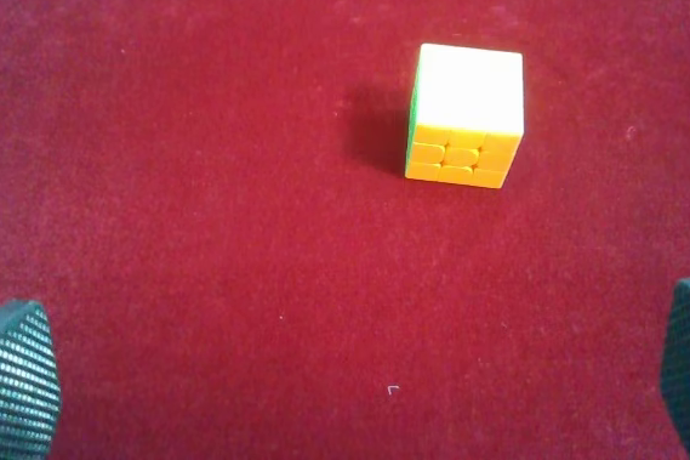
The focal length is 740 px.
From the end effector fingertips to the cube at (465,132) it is 276 mm.
